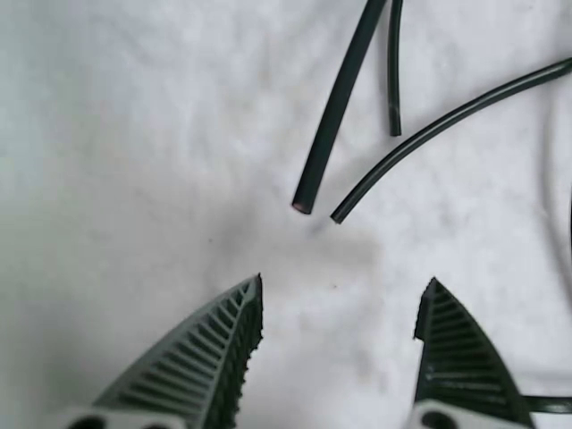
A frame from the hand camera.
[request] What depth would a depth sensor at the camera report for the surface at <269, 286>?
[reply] 0.148 m.
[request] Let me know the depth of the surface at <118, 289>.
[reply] 0.156 m.
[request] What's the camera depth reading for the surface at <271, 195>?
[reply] 0.143 m.
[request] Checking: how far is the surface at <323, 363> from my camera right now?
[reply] 0.149 m.
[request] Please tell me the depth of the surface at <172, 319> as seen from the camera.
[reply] 0.155 m.
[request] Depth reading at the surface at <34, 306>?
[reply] 0.162 m.
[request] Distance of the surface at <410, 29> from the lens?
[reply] 0.130 m.
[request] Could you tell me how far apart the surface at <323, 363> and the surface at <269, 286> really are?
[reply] 0.035 m.
